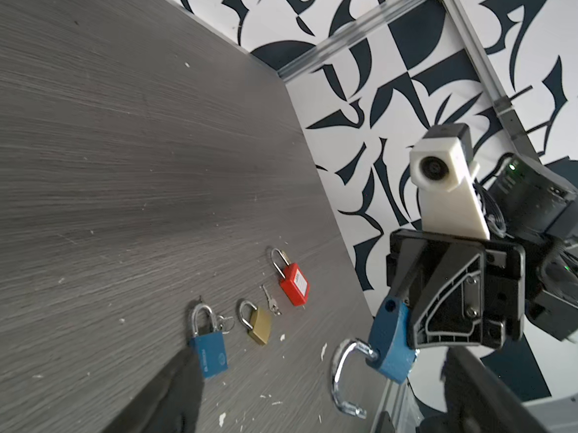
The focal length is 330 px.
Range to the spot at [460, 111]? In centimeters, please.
72 cm

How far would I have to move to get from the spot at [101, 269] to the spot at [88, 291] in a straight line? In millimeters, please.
19 mm

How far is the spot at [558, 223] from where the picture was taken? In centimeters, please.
27 cm

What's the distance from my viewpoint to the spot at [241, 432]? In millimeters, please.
353 mm

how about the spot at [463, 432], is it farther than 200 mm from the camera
No

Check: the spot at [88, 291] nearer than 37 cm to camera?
Yes

